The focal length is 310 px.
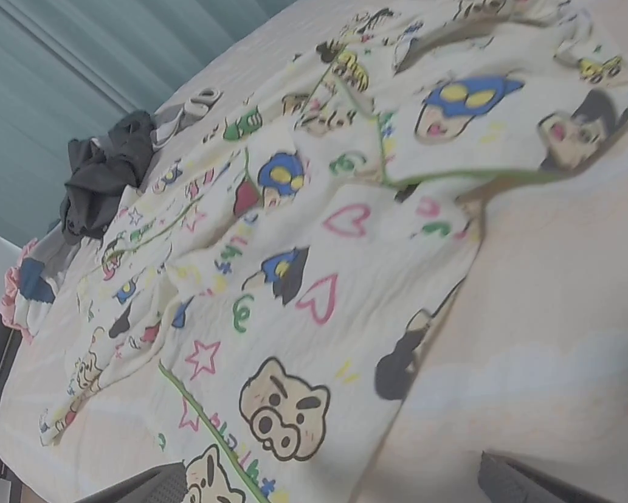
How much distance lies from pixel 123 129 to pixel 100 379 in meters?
0.691

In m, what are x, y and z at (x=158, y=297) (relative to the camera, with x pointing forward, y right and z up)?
(0.224, -0.119, -0.032)

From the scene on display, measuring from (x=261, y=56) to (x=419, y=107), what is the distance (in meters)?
0.615

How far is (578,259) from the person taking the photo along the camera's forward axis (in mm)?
93

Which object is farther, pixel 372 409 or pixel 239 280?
pixel 239 280

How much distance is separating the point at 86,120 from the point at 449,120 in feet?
6.316

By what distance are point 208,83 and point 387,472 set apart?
1.000 metres

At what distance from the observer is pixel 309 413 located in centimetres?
12.3

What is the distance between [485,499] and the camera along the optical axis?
0.071 m

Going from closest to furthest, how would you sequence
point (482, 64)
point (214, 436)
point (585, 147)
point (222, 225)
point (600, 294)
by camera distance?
point (600, 294) < point (585, 147) < point (214, 436) < point (482, 64) < point (222, 225)

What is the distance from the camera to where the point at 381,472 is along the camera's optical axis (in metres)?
0.094

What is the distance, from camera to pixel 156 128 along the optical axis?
0.734 metres

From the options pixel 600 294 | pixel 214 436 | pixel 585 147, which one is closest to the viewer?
pixel 600 294

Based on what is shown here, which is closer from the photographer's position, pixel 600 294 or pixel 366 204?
pixel 600 294

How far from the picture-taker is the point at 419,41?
0.735 feet

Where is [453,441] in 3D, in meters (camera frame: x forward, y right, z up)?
(0.087, 0.047, -0.062)

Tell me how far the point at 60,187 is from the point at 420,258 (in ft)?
7.385

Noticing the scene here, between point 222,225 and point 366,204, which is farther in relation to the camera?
point 222,225

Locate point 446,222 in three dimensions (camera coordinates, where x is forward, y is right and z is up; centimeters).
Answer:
(12.0, 5.2, 1.3)

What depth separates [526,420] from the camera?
0.255 ft

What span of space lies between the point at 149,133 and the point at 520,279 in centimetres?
84.4

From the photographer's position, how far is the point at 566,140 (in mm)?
107

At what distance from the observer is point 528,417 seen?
7.8 cm
